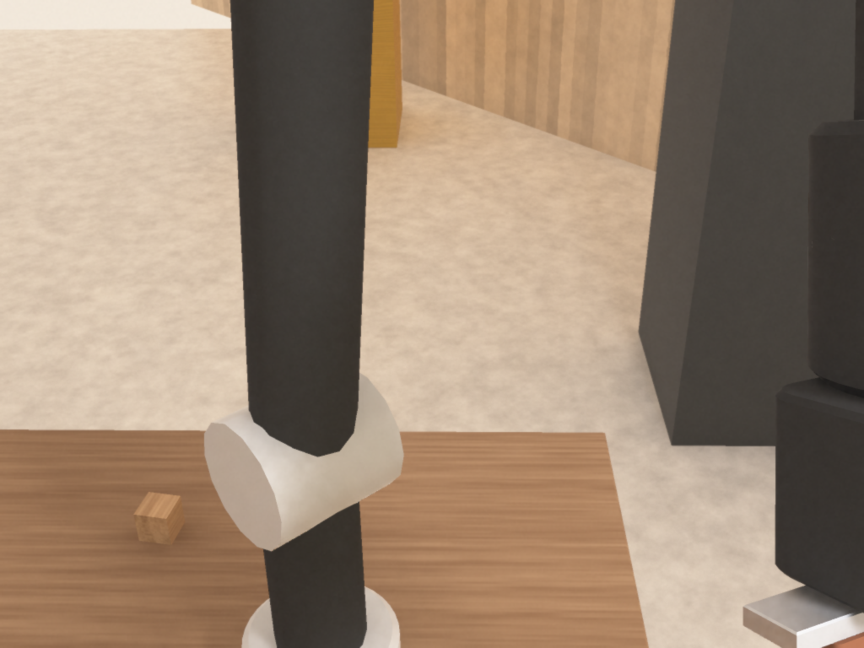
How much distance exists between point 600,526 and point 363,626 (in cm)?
20.3

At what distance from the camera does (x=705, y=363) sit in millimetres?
1954

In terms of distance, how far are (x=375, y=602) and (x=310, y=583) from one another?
0.083 metres

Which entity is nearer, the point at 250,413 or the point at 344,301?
the point at 344,301

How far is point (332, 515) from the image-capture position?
1.618 ft

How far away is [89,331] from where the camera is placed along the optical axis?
2.470 metres

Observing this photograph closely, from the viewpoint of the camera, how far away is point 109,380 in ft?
7.496

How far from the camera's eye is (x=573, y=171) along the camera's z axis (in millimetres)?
3292

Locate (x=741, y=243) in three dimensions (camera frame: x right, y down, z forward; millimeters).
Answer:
(553, -144, 1821)

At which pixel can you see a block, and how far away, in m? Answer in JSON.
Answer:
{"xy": [159, 518], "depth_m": 0.666}

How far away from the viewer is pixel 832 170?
0.790 ft

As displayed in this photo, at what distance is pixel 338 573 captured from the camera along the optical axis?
1.693 ft

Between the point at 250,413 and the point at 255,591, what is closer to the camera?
the point at 250,413

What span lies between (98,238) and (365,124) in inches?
105.83

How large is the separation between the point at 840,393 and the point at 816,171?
5.5 cm

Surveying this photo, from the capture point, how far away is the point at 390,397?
2218 mm

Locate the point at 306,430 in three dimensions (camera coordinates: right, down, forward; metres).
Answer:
(-0.057, 0.048, 0.459)

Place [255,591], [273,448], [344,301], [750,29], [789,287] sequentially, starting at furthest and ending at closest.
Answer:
[789,287]
[750,29]
[255,591]
[273,448]
[344,301]
